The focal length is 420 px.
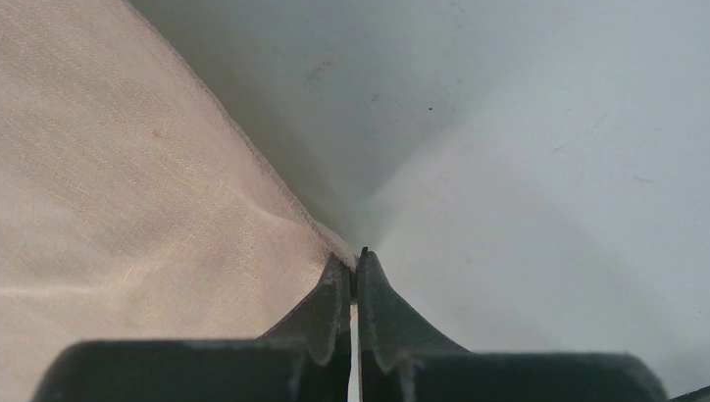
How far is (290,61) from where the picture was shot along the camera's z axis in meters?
0.145

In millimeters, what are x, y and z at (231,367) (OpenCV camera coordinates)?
(-9, 13, 32)

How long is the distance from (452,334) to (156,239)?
142mm

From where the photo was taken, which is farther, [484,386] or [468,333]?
[468,333]

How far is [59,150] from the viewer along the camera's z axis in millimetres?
171

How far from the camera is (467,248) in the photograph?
16.8 centimetres

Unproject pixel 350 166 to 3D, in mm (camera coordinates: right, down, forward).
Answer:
(-2, -13, 161)

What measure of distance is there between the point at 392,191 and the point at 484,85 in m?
0.051

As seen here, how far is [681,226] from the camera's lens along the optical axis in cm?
14.2

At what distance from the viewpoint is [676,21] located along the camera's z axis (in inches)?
4.46

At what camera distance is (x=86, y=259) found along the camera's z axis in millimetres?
203

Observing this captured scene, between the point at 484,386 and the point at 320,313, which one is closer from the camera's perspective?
the point at 484,386

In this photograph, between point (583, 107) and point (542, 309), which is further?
point (542, 309)

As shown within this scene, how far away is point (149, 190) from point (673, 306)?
0.700ft

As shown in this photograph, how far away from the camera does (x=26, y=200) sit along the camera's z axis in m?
0.187

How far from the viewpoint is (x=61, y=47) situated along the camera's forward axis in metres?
0.149

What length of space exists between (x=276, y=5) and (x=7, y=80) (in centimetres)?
10.8

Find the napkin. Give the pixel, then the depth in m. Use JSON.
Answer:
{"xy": [107, 191], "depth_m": 0.179}
